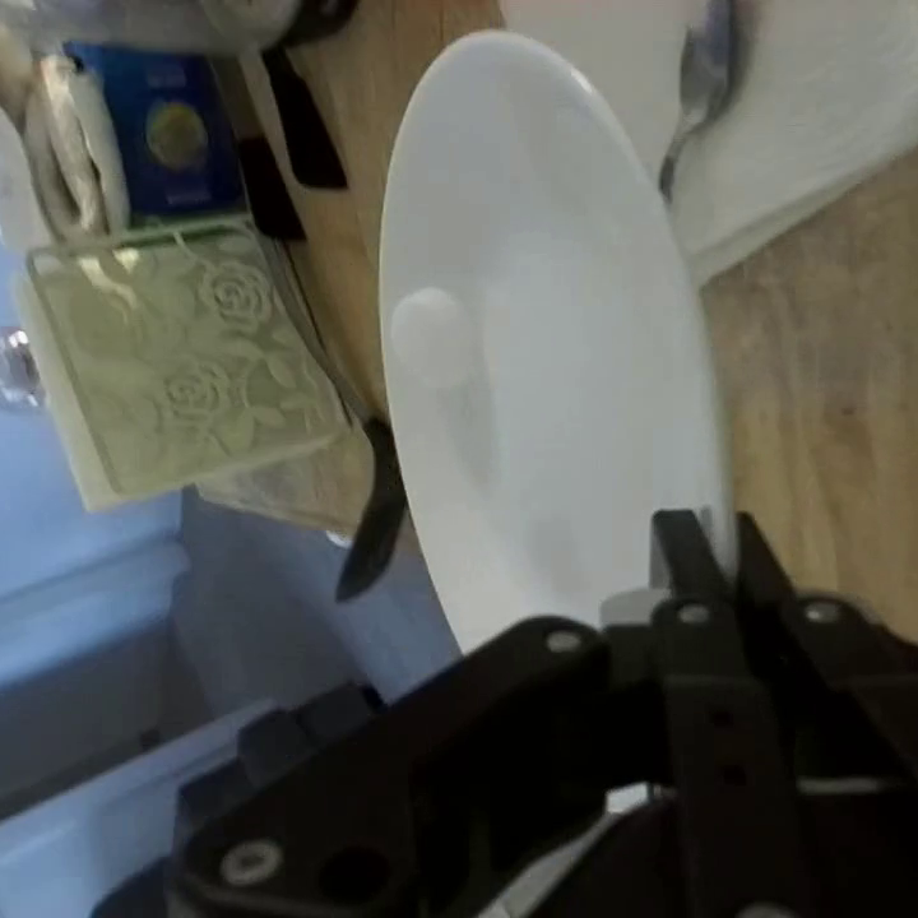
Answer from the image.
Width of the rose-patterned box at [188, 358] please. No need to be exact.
17cm.

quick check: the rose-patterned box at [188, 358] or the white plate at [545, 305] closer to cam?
The white plate.

